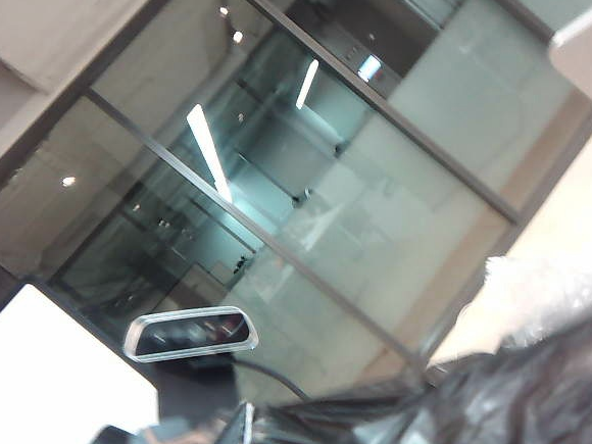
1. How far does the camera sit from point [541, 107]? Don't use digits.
Two hundred ninety-four centimetres.
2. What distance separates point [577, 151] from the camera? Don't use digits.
Two hundred ninety-three centimetres.
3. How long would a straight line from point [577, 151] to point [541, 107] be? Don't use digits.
Thirty-five centimetres.
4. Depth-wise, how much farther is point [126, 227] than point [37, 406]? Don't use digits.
Two hundred twenty-seven centimetres.
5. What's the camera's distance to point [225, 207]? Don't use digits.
Two hundred ninety-two centimetres.
